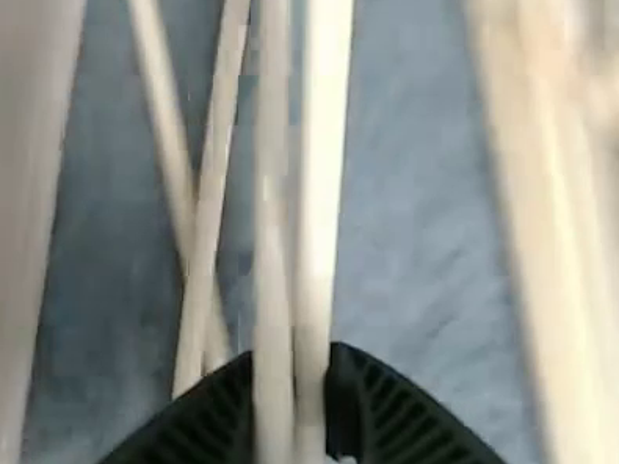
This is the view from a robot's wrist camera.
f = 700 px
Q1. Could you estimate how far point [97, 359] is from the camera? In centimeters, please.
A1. Estimated at 17 cm.

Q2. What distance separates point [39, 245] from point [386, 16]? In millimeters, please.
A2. Around 96 mm, point to point.

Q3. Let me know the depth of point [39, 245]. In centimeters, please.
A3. About 17 cm.

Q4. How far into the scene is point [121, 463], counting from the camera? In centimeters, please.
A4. Roughly 9 cm from the viewpoint.

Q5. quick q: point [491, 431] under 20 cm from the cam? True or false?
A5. true

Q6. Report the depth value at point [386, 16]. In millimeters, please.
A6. Looks like 164 mm.

